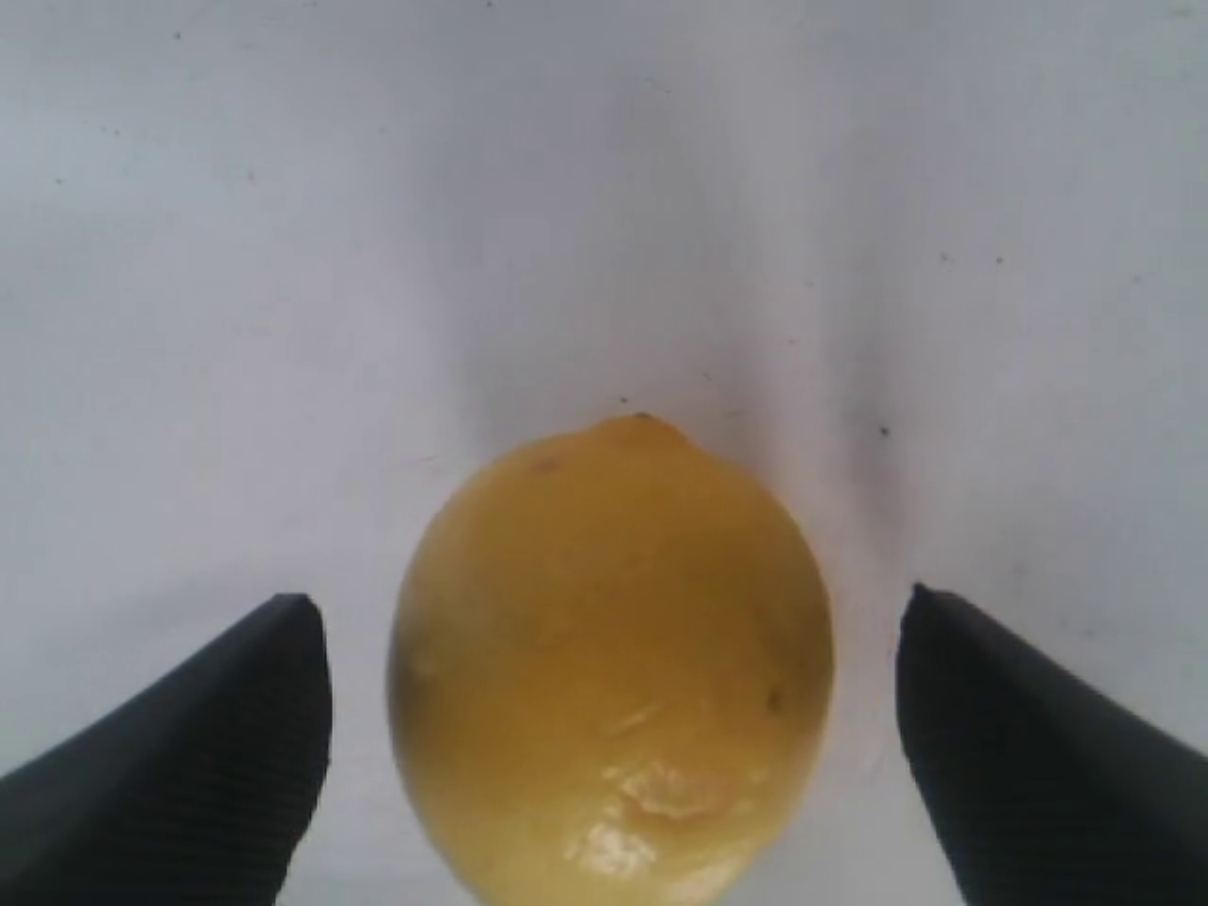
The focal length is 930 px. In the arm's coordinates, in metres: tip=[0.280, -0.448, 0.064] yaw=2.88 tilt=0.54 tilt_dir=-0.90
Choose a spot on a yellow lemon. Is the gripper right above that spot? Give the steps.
Yellow lemon: at (616, 661)
Where the gripper would land: (613, 659)
Error right in the image ≈ 0.012 m
Error up in the image ≈ 0.009 m
Image right, in the arm's axes = (cos(yaw), sin(yaw)) = (cos(2.88), sin(2.88)) = (-0.966, 0.259)
Image up, in the arm's axes = (-sin(yaw), cos(yaw)) = (-0.259, -0.966)
Move = error right × image right + error up × image up = 0.012 × (-0.966, 0.259) + 0.009 × (-0.259, -0.966) = (-0.014, -0.006) m
New position = tip + move = (0.280, -0.448) + (-0.014, -0.006) = (0.266, -0.454) m
Length of the move = √((-0.014)² + (-0.006)²) = 0.015 m
Lined up (within 0.02 m)? 0.015 < 0.02, so yes
